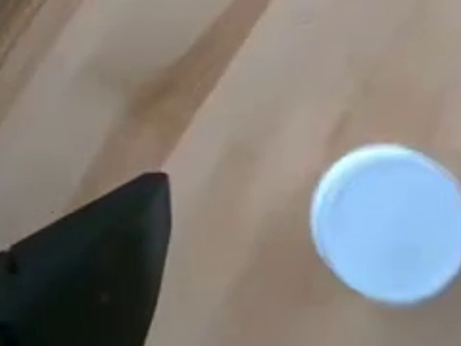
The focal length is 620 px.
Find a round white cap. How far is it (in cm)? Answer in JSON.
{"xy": [390, 204], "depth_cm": 14.4}
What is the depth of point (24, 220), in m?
0.213
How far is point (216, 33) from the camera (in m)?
0.221
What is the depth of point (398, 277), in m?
0.142
